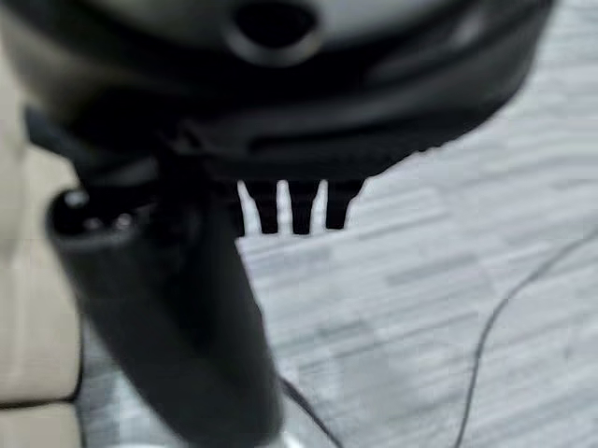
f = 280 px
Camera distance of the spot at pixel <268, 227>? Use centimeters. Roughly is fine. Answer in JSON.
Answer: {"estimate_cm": 15}
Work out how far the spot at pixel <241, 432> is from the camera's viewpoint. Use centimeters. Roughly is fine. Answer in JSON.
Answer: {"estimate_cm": 10}
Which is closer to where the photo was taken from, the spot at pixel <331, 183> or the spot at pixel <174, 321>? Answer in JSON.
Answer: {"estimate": "spot at pixel <174, 321>"}
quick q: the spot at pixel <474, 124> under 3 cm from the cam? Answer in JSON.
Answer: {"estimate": false}
